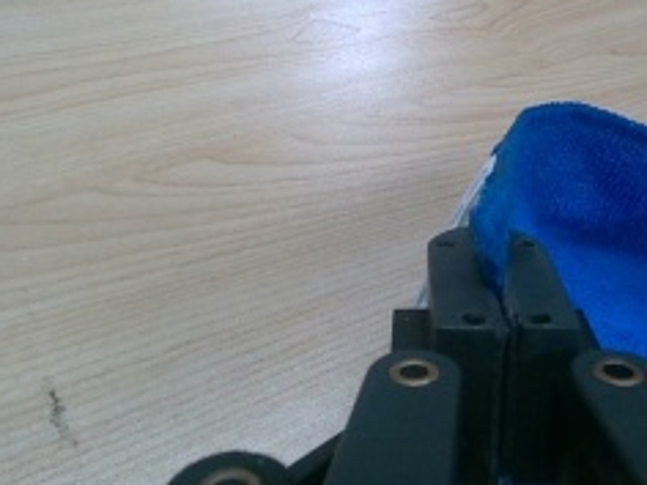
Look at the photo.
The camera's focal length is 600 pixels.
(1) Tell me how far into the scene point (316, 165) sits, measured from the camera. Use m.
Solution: About 0.21 meters
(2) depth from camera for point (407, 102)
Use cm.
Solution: About 23 centimeters
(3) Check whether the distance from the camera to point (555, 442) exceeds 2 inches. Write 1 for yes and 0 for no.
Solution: 1
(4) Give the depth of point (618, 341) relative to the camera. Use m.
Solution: About 0.17 meters
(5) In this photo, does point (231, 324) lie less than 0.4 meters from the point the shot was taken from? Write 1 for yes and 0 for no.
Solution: 1
